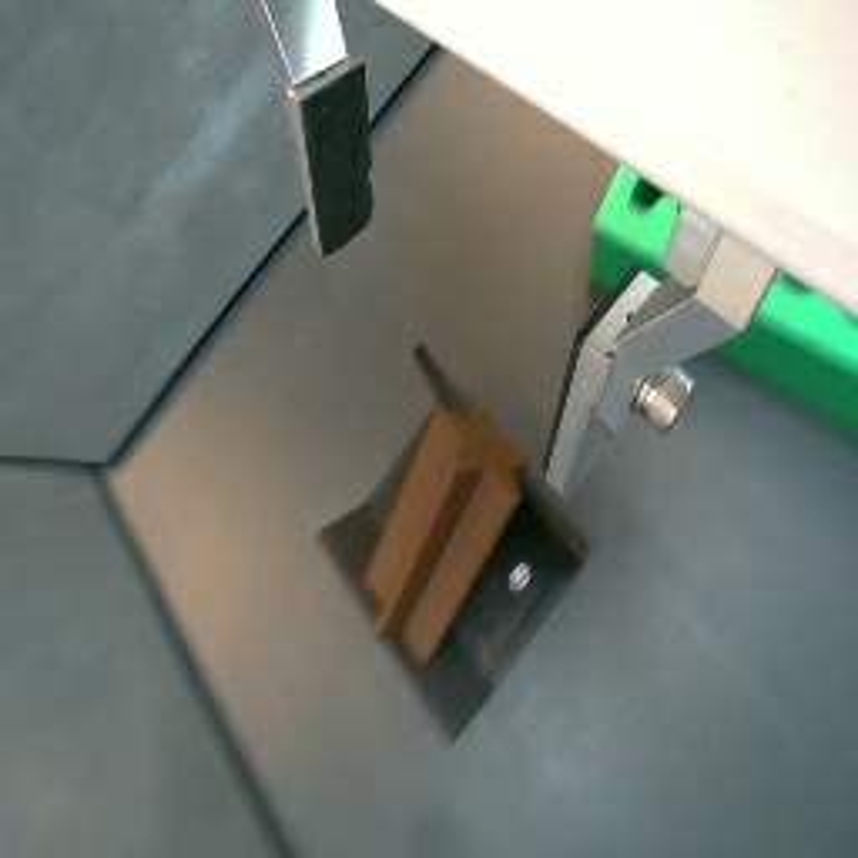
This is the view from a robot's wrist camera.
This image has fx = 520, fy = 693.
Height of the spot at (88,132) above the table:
4 inches
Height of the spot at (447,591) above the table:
2 inches
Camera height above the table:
13 inches
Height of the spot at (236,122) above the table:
2 inches
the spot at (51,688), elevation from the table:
2 inches
